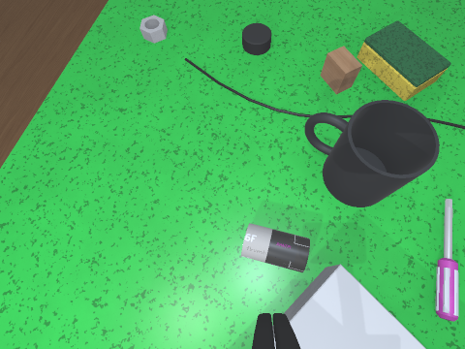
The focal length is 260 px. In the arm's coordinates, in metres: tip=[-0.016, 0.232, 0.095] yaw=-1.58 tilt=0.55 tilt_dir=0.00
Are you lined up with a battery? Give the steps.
Battery: at (276, 247)
Where the gripper would land: (262, 300)
Gap right in the picture: about 0.014 m
Gap up in the picture: about 0.046 m
Picture right, in the arm's axes = (cos(yaw), sin(yaw)) = (cos(-1.58), sin(-1.58)) = (-0.009, -1.000)
Picture up, in the arm's axes = (-sin(yaw), cos(yaw)) = (1.000, -0.009)
Move = gap right * picture right + gap up * picture up = 0.014 * (-0.009, -1.000) + 0.046 * (1.000, -0.009) = (0.046, -0.014) m
Target = tip + move = (-0.016, 0.232) + (0.046, -0.014) = (0.030, 0.218) m
Length of the move = sqrt(0.046^2 + (-0.014)^2) = 0.048 m
Lined up (within 0.02 m)? 0.048 >= 0.02, so no
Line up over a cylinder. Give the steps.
Cylinder: at (256, 39)
Where the gripper would land: (262, 300)
Gap right in the picture: about -0.002 m
Gap up in the picture: about 0.322 m
Picture right, in the arm's axes = (cos(yaw), sin(yaw)) = (cos(-1.58), sin(-1.58)) = (-0.009, -1.000)
Picture up, in the arm's axes = (-sin(yaw), cos(yaw)) = (1.000, -0.009)
Move = gap right * picture right + gap up * picture up = -0.002 * (-0.009, -1.000) + 0.322 * (1.000, -0.009) = (0.322, -0.001) m
Target = tip + move = (-0.016, 0.232) + (0.322, -0.001) = (0.306, 0.231) m
Length of the move = sqrt(0.322^2 + (-0.001)^2) = 0.322 m
Already lined up (within 0.02 m)? 0.322 >= 0.02, so no
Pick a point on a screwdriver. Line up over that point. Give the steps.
Screwdriver: at (448, 273)
Where the gripper would land: (262, 300)
Gap right in the picture: about 0.175 m
Gap up in the picture: about 0.024 m
Picture right, in the arm's axes = (cos(yaw), sin(yaw)) = (cos(-1.58), sin(-1.58)) = (-0.009, -1.000)
Picture up, in the arm's axes = (-sin(yaw), cos(yaw)) = (1.000, -0.009)
Move = gap right * picture right + gap up * picture up = 0.175 * (-0.009, -1.000) + 0.024 * (1.000, -0.009) = (0.022, -0.175) m
Target = tip + move = (-0.016, 0.232) + (0.022, -0.175) = (0.006, 0.057) m
Length of the move = sqrt(0.022^2 + (-0.175)^2) = 0.176 m
Already lined up (within 0.02 m)? 0.176 >= 0.02, so no
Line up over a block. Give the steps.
Block: at (340, 70)
Where the gripper would land: (262, 300)
Gap right in the picture: about 0.099 m
Gap up in the picture: about 0.253 m
Picture right, in the arm's axes = (cos(yaw), sin(yaw)) = (cos(-1.58), sin(-1.58)) = (-0.009, -1.000)
Picture up, in the arm's axes = (-sin(yaw), cos(yaw)) = (1.000, -0.009)
Move = gap right * picture right + gap up * picture up = 0.099 * (-0.009, -1.000) + 0.253 * (1.000, -0.009) = (0.252, -0.101) m
Target = tip + move = (-0.016, 0.232) + (0.252, -0.101) = (0.236, 0.131) m
Length of the move = sqrt(0.252^2 + (-0.101)^2) = 0.271 m
Already lined up (within 0.02 m)? 0.271 >= 0.02, so no
